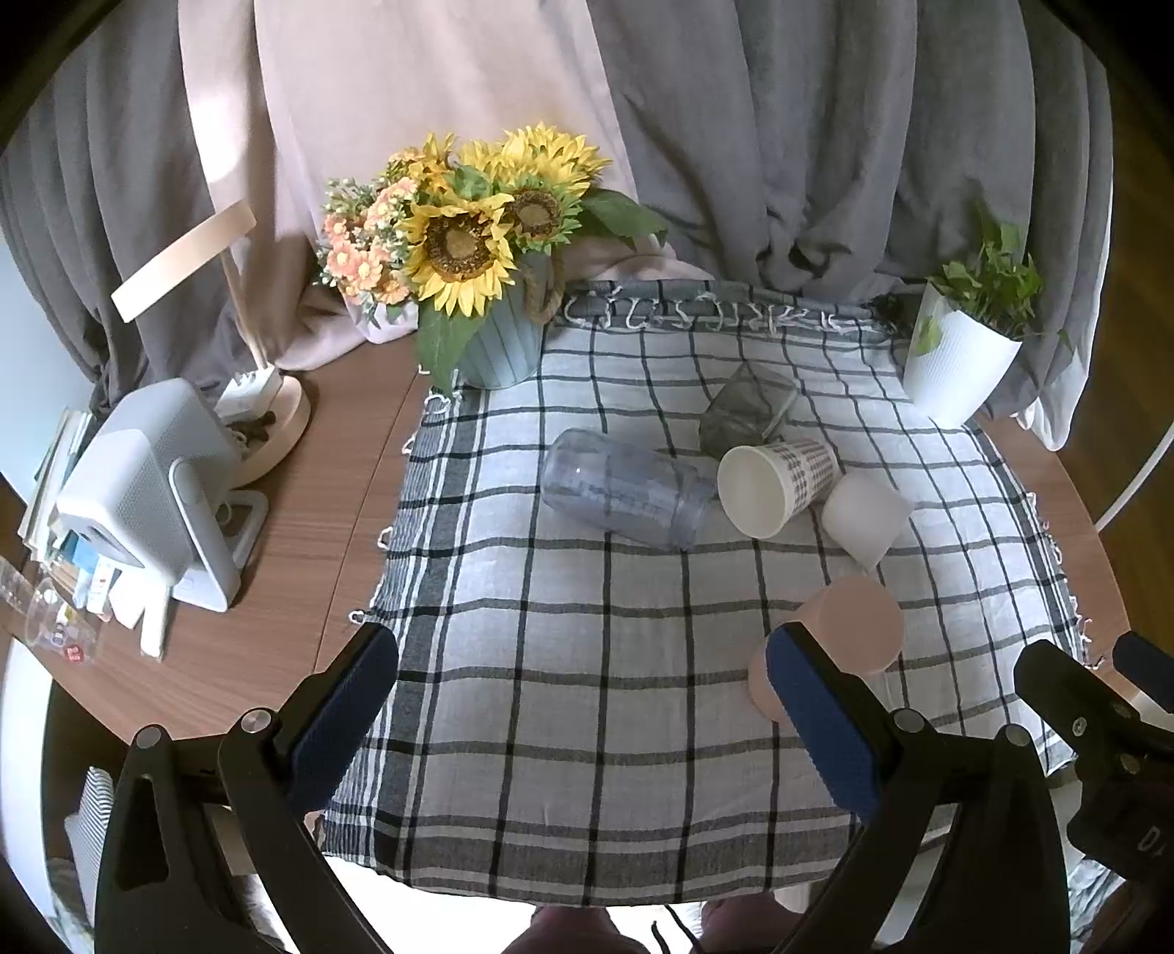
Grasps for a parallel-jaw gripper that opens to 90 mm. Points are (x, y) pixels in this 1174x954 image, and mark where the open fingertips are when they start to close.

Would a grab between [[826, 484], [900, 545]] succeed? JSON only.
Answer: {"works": true}

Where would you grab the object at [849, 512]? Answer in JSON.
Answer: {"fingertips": [[820, 488], [899, 550]]}

